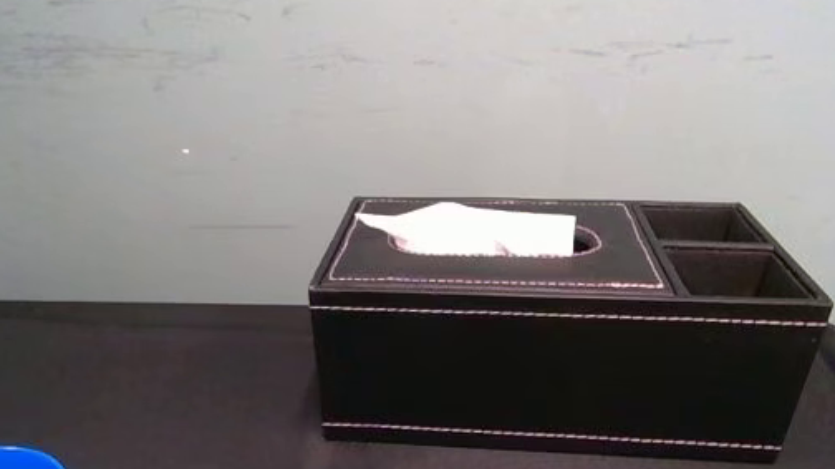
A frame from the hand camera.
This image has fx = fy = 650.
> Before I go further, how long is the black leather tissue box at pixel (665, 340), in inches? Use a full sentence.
Judging from the image, the black leather tissue box at pixel (665, 340) is about 9.2 inches long.
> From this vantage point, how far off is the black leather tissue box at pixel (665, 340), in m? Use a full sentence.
The depth of the black leather tissue box at pixel (665, 340) is 0.303 metres.
